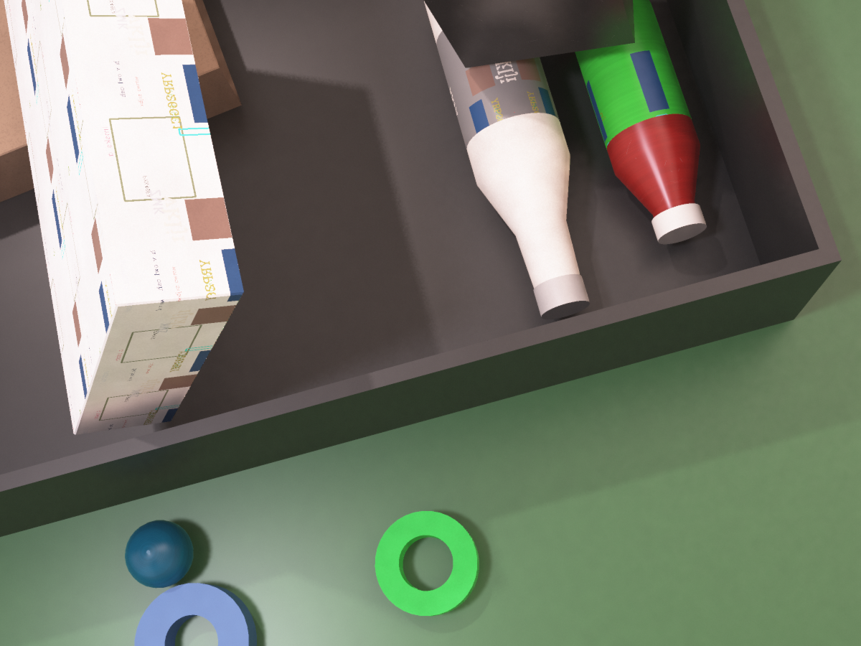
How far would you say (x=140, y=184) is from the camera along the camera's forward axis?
497 mm

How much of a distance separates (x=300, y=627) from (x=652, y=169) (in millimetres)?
344

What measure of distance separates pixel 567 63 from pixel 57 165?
34.2cm

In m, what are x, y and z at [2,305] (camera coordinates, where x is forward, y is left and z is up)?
(0.755, 0.281, 0.012)

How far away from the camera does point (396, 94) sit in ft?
2.509

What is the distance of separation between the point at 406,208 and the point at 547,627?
275mm

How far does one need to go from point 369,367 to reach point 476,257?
0.320 feet

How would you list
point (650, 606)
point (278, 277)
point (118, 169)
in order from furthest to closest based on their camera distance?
point (278, 277)
point (650, 606)
point (118, 169)

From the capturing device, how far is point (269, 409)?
1.963ft

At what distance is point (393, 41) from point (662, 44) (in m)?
0.181

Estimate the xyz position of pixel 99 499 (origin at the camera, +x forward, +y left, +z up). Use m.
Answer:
(0.686, 0.197, -0.105)

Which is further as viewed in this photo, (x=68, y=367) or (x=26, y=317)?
(x=26, y=317)

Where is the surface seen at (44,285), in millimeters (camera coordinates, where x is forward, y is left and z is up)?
(756, 254, 25)

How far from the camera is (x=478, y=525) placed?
69.1 centimetres

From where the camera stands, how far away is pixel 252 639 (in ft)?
2.227

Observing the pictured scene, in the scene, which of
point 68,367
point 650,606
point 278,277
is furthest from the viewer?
point 278,277

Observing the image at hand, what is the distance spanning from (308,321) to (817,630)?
35.4 cm

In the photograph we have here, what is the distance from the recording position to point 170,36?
1.737 feet

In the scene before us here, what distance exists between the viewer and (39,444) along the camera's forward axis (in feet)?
2.391

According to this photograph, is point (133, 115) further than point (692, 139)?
No

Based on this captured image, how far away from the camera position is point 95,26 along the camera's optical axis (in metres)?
0.518

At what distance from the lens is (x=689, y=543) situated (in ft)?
2.219

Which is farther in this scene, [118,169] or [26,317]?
[26,317]
